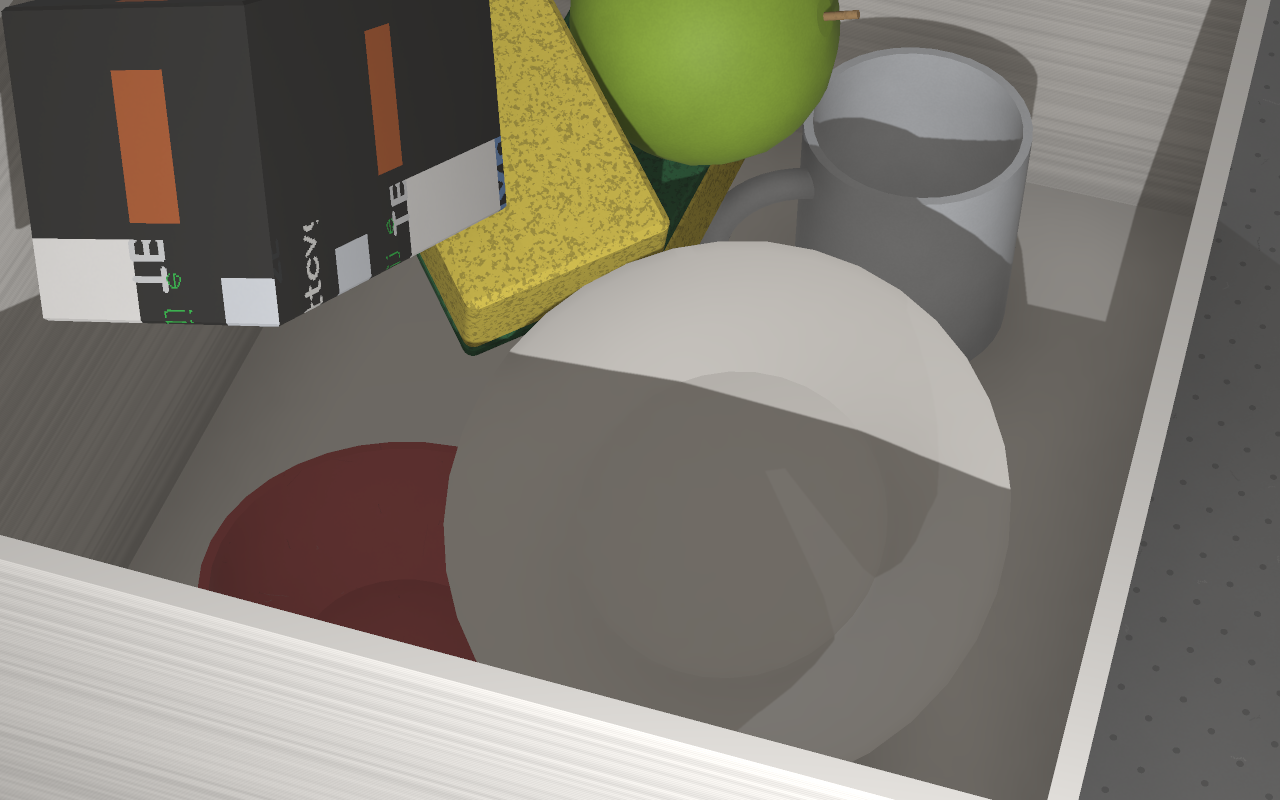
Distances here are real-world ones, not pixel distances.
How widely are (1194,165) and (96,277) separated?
42.0 cm

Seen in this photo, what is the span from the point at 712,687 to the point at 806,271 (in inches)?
4.54

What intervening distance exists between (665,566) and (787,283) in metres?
0.084

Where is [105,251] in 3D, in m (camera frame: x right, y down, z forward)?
(-0.123, -0.034, 0.585)

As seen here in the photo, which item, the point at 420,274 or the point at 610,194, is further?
the point at 420,274

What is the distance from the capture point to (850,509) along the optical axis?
679mm

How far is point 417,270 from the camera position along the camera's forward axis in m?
0.864

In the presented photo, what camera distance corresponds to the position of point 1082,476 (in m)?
0.806

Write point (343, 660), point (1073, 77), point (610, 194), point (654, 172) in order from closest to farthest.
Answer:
point (343, 660), point (610, 194), point (654, 172), point (1073, 77)

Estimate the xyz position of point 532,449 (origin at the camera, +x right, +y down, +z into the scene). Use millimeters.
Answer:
(-29, 14, 696)

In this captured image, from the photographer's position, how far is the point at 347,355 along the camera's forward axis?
33.04 inches

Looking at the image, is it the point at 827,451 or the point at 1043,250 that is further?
the point at 1043,250

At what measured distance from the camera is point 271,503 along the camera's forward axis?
2.384 ft

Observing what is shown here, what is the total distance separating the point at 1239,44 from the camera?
0.614 m

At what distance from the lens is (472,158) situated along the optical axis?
0.666 meters

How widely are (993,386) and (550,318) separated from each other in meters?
0.192

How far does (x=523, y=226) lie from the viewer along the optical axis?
0.686 metres
